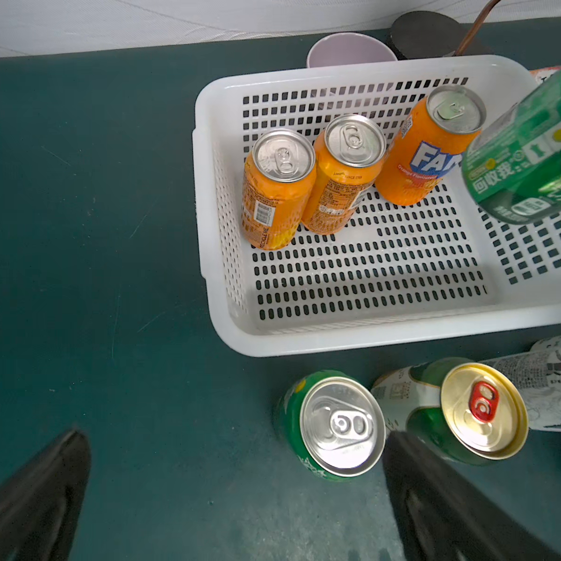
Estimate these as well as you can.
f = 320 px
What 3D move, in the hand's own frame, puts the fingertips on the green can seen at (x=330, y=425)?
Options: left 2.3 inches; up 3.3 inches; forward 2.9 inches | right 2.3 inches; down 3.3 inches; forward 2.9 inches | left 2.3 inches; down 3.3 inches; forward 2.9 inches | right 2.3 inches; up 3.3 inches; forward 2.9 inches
right 2.3 inches; down 3.3 inches; forward 2.9 inches
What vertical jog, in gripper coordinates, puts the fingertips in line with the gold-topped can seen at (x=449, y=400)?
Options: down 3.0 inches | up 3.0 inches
down 3.0 inches
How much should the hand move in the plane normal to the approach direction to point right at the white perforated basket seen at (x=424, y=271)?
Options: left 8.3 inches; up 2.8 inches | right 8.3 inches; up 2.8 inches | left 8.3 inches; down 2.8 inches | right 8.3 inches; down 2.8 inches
right 8.3 inches; down 2.8 inches
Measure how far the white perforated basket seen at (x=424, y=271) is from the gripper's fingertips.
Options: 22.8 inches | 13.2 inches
13.2 inches
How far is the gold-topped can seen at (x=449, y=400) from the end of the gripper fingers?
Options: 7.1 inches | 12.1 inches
7.1 inches
